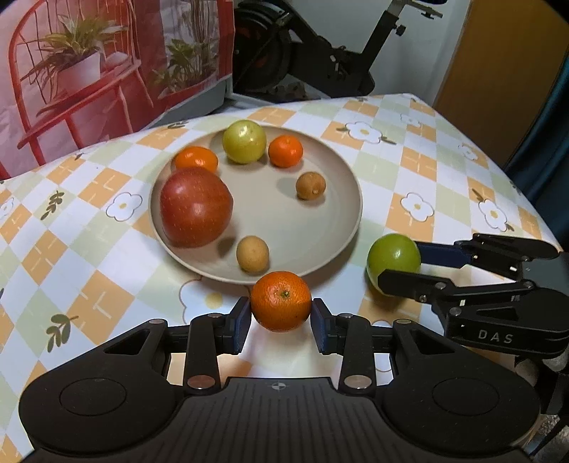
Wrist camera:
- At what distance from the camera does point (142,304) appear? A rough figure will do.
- 19 cm
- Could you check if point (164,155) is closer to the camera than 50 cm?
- Yep
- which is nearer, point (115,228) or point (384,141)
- Point (115,228)
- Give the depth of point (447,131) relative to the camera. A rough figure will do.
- 39 cm
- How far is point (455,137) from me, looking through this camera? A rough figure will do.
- 38 cm
